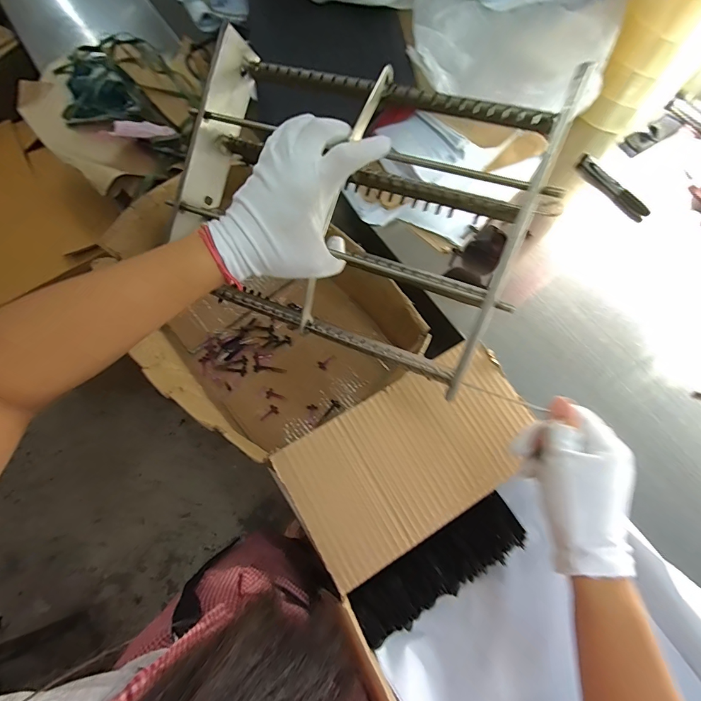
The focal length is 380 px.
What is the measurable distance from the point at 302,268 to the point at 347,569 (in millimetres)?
281

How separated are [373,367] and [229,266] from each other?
1.087 feet

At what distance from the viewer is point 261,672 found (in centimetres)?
21.2

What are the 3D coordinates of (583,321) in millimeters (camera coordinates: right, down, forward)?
(303, -38, 498)

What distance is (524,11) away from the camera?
1.683 feet

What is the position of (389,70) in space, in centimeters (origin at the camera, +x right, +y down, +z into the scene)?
(3.4, -24.1, 32.9)

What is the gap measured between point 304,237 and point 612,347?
16.55 inches

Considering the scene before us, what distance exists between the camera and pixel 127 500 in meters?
1.22

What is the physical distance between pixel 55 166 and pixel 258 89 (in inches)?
22.74

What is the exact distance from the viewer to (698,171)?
23.58 inches

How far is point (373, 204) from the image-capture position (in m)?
0.54

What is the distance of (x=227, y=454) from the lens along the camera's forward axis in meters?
1.28

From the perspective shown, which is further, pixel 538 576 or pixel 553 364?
pixel 553 364

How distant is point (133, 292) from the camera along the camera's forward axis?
0.28 meters

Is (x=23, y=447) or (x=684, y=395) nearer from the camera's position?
(x=684, y=395)

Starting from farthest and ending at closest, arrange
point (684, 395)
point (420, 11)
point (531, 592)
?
point (420, 11) → point (684, 395) → point (531, 592)

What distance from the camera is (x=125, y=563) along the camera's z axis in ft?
3.87

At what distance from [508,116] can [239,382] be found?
1.567 ft

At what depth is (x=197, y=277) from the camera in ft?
0.94

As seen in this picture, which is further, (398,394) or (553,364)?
(553,364)

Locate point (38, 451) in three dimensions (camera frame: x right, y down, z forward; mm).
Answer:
(-947, 307, 1162)

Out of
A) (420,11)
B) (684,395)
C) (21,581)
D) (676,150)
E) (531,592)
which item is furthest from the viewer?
(21,581)

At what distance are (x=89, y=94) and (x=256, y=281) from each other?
1.577 feet
